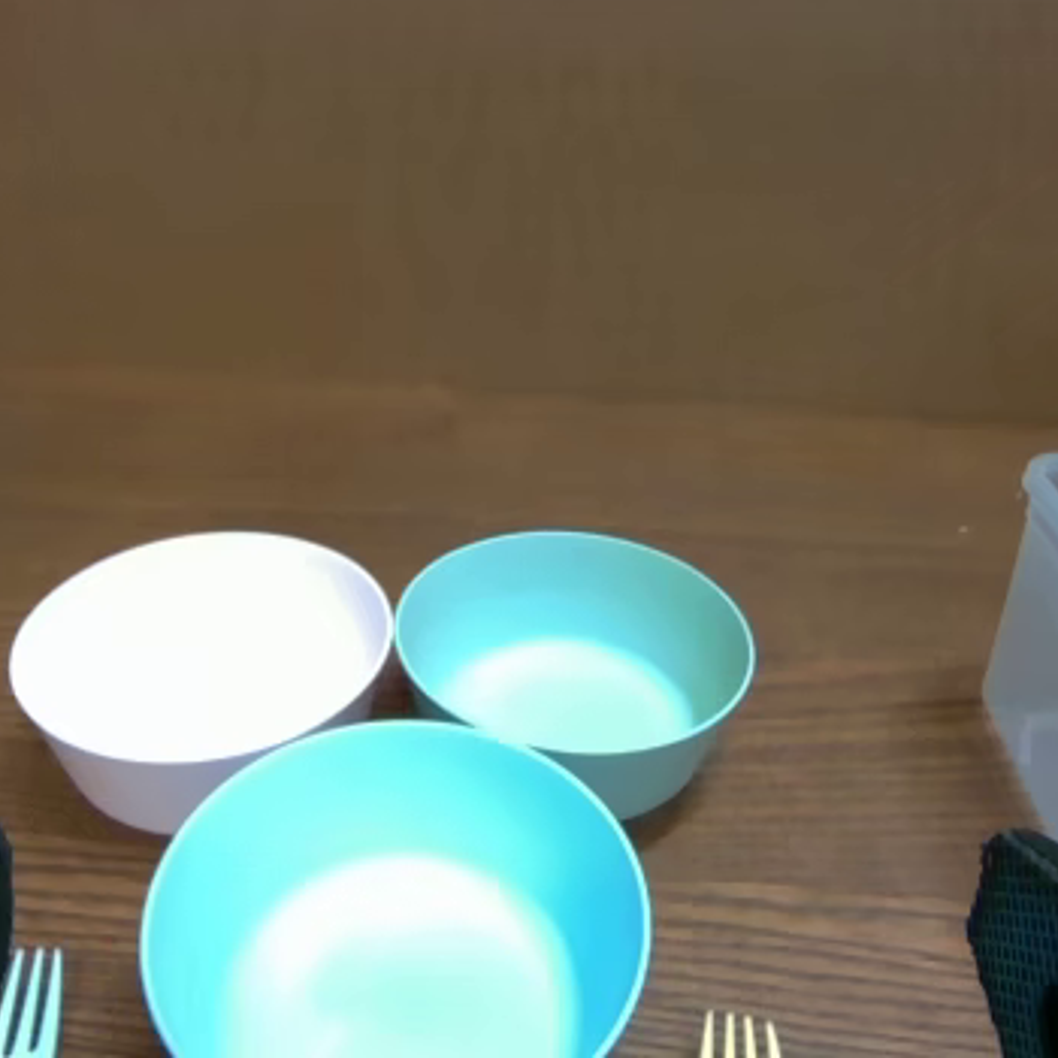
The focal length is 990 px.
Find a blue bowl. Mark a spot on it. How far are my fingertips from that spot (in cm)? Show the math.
Where the fingertips would meet: at (492, 865), depth ≈ 9.5 cm
Blue bowl: at (394, 896), depth ≈ 28.1 cm
Forward = object depth − fingertip depth = 28.1 − 9.5 = 18.6 cm
Right of the fingertips ≈ -3.0 cm
Down from the fingertips ≈ 7.5 cm
Total distance = √(forward² + right² + down²) = √(18.6² + (-3.0)² + 7.5²) = 20.3 cm
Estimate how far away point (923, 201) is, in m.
0.548
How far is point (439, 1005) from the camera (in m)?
0.256
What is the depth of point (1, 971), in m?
0.094
